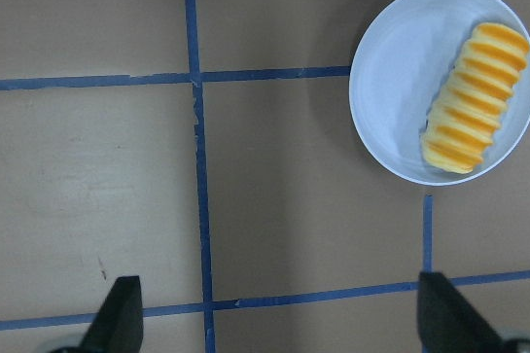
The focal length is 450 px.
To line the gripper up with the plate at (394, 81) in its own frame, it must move 6.4cm up.
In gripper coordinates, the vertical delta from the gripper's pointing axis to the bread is 3.7cm up.
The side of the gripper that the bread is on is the right.
